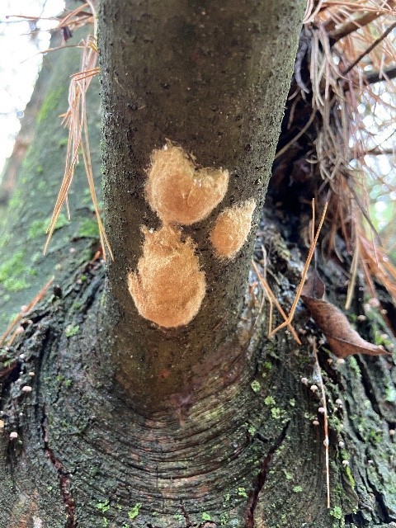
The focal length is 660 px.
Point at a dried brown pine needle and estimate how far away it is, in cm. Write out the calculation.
Location: (304, 272)
Opposite edges: (270, 337), (326, 203)
Apparent size = sqrt((326 - 270)^2 + (337 - 203)^2) = 145 px
Real size ≈ 6.4 cm
Distance from the camera = focal length * real size / apparent size = 660 * 6.4 / 145 = 29.1 cm
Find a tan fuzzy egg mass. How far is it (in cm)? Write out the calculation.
Location: (167, 279)
Opposite edges: (165, 225), (170, 327)
Apparent size = sqrt((170 - 165)^2 + (327 - 225)^2) = 102 px
Real size ≈ 3.8 cm
Distance from the camera = focal length * real size / apparent size = 660 * 3.8 / 102 = 24.6 cm
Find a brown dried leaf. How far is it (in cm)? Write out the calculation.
Location: (339, 329)
Opposite edges: (301, 295), (380, 355)
Apparent size = sqrt((380 - 301)^2 + (355 - 295)^2) = 99 px
Real size ≈ 4.5 cm
Distance from the camera = focal length * real size / apparent size = 660 * 4.5 / 99 = 30.0 cm
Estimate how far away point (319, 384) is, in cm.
28.9
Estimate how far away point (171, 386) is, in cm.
28.1
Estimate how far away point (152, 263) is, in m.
0.246
